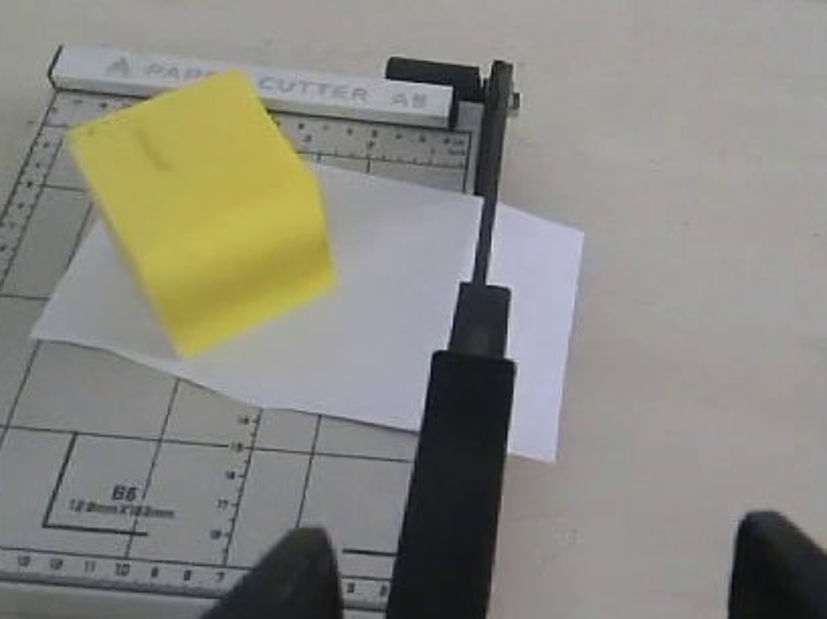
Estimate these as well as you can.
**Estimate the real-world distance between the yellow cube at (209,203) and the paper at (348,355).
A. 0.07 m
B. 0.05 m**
A.

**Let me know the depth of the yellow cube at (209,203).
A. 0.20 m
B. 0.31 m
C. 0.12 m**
B.

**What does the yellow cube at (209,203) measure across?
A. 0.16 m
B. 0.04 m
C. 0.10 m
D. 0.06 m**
D.

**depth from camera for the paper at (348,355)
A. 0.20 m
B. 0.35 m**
B.

